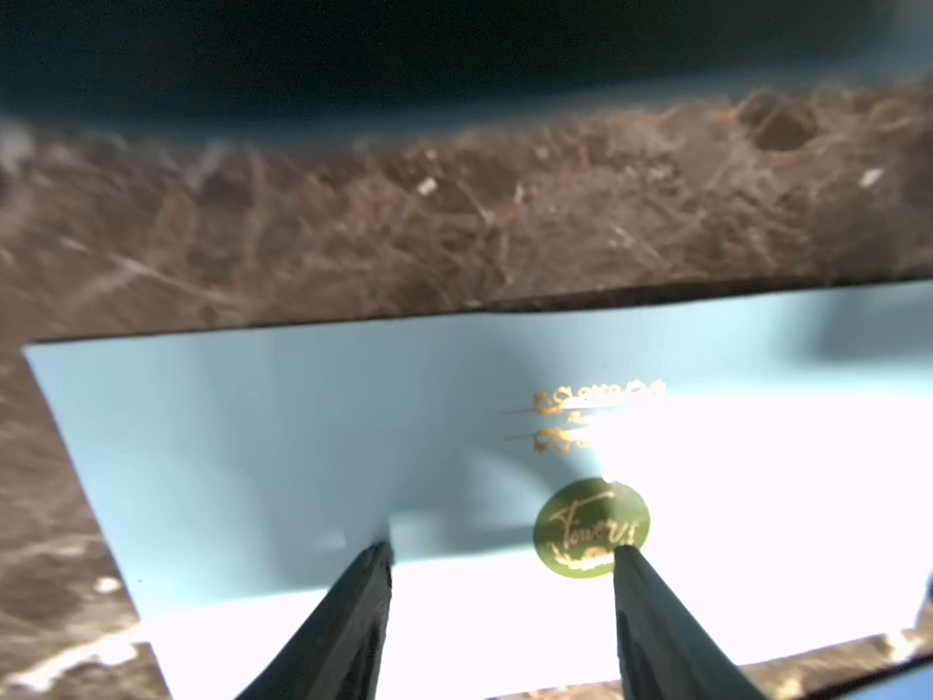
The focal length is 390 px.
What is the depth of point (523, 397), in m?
0.085
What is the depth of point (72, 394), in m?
0.074
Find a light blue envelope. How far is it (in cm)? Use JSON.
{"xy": [266, 448], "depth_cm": 8.2}
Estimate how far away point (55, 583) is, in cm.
8.6
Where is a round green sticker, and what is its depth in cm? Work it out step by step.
Pixel: (593, 518)
Opposite edges: (545, 564), (634, 490)
Apparent size = √((634 − 545)² + (564 − 490)²) = 116 px
Real size ≈ 2.9 cm
Depth = focal length × real size ÷ apparent size = 390 × 2.9 ÷ 116 = 9.8 cm
